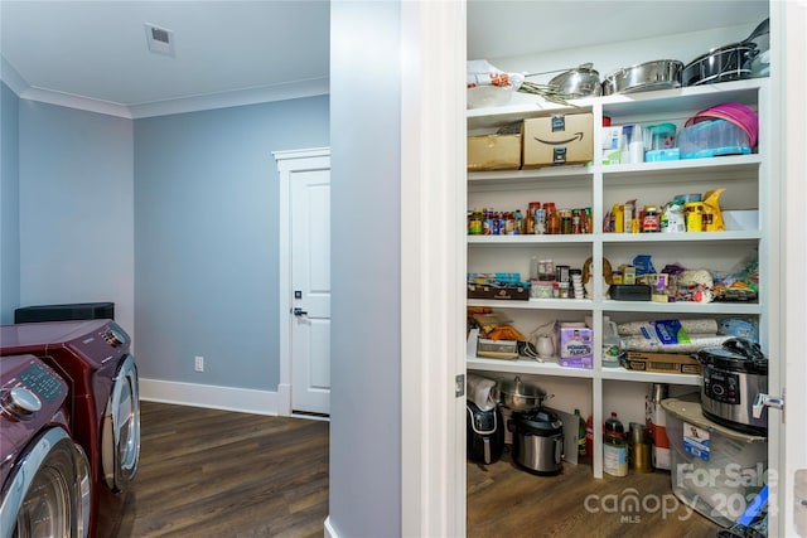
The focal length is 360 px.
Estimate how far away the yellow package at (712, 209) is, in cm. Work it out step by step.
Endpoints: (713, 189), (715, 231)
True size ~ 22.8 cm
Size in the image = sqrt((715 - 713)**2 + (231 - 189)**2) = 42 px
Distance from the camera = focal length * true size / size in the image = 360 * 22.8 / 42 = 195.4 cm
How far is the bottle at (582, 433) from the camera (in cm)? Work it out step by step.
Endpoints: (579, 410), (584, 457)
True size ~ 29.1 cm
Size in the image = sqrt((584 - 579)**2 + (457 - 410)**2) = 47 px
Distance from the camera = focal length * true size / size in the image = 360 * 29.1 / 47 = 222.9 cm
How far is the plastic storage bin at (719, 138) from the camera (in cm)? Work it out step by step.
Endpoints: (677, 142), (748, 135)
True size ~ 37.4 cm
Size in the image = sqrt((748 - 677)**2 + (142 - 135)**2) = 71 px
Distance from the camera = focal length * true size / size in the image = 360 * 37.4 / 71 = 189.6 cm
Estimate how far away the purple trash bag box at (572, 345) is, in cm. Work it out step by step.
Endpoints: (575, 322), (575, 368)
True size ~ 27.4 cm
Size in the image = 368 - 322 = 46 px
Distance from the camera = focal length * true size / size in the image = 360 * 27.4 / 46 = 214.4 cm
